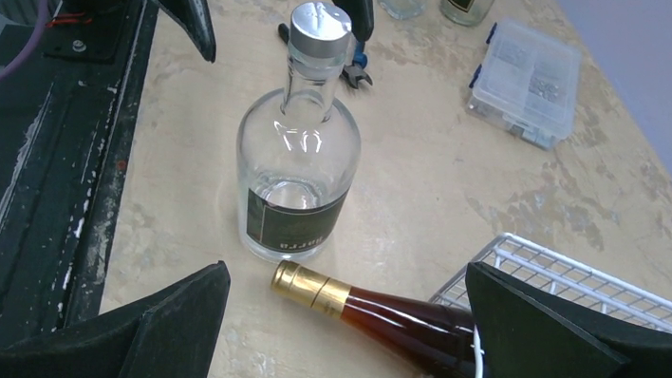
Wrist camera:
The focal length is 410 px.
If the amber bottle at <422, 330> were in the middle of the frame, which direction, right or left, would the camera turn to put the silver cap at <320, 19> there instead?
left
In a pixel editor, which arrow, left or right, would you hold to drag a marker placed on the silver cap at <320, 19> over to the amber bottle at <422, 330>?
right
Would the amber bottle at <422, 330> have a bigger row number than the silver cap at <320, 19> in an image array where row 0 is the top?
yes
